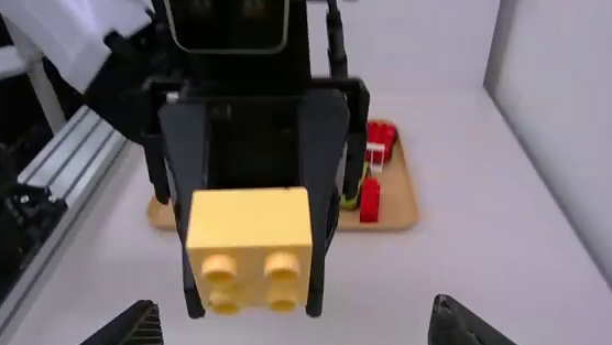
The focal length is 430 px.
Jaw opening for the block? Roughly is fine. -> Approximately 0.03 m
